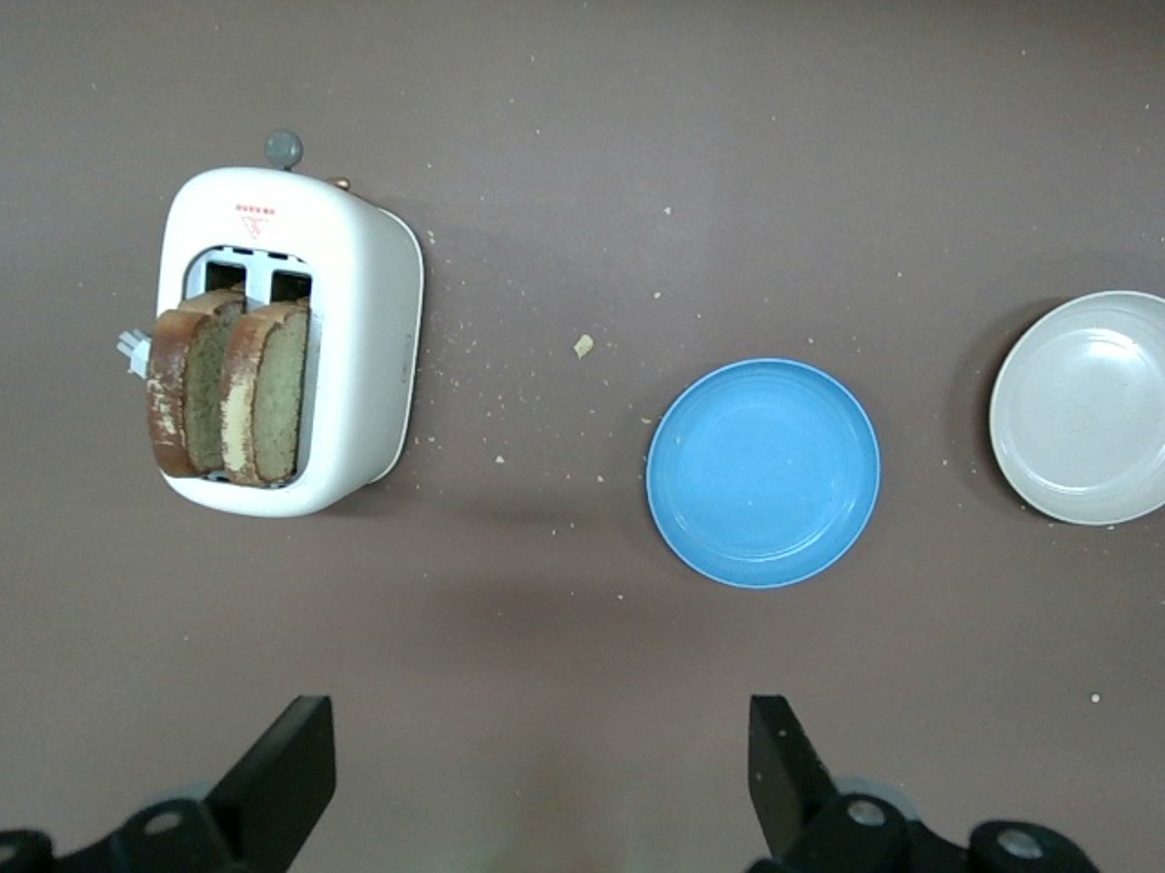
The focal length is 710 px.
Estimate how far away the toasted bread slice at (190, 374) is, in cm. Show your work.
True size ≈ 10.5 cm
Opposite edges: (176, 476), (201, 296)
Apparent size = √((201 − 176)² + (476 − 296)²) = 182 px
Distance from the camera = focal length × true size ÷ apparent size = 710 × 10.5 ÷ 182 = 41.0 cm
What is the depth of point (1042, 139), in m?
0.579
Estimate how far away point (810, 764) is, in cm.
11.9
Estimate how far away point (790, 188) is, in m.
0.585
